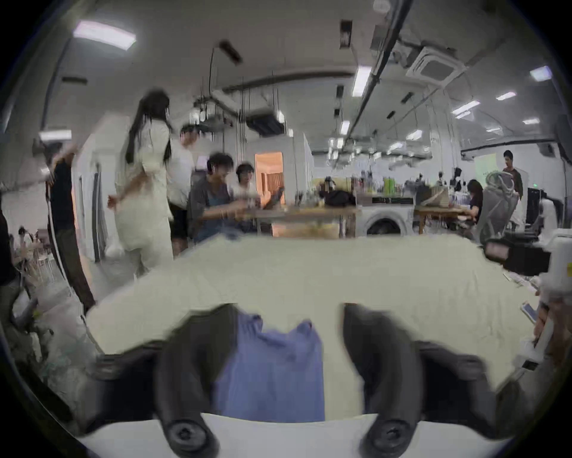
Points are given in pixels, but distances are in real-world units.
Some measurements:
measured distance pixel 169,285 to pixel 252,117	544.5 cm
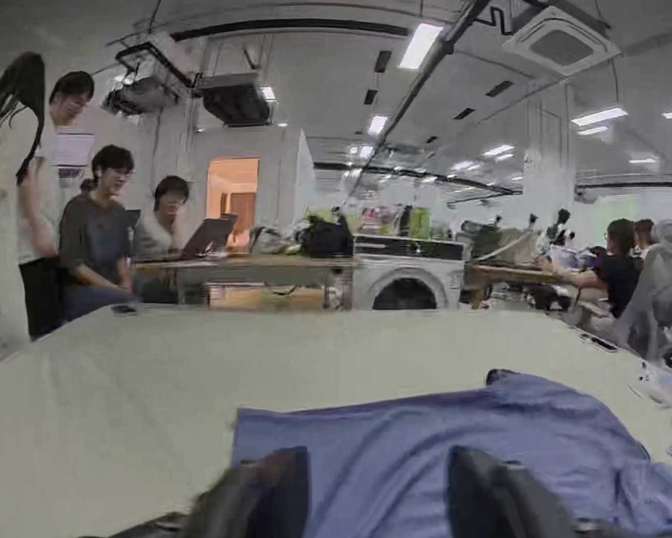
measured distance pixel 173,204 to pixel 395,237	127.8 cm
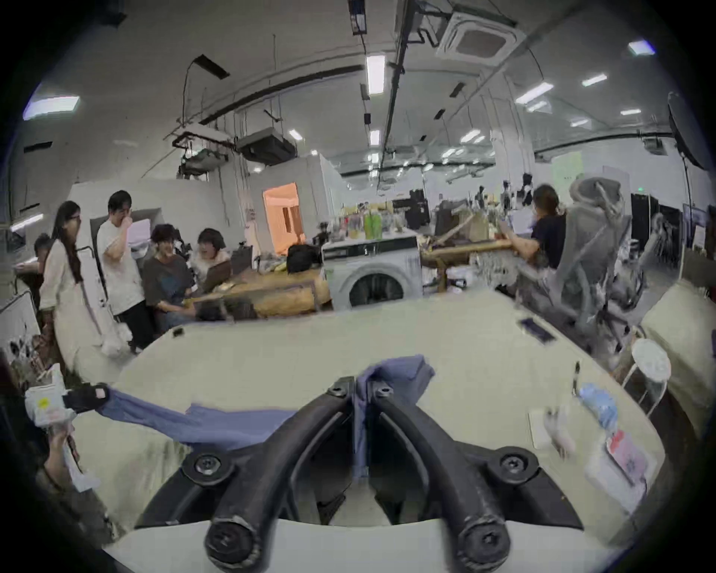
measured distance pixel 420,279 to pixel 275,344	91.7 cm
